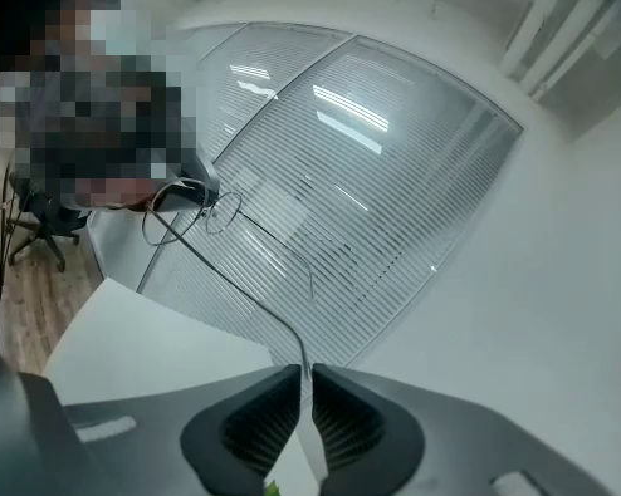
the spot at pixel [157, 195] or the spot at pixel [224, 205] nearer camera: The spot at pixel [157, 195].
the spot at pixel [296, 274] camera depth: 31.7 in.
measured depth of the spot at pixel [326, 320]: 29.4 in.
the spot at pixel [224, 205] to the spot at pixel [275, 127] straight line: 19.6 in.
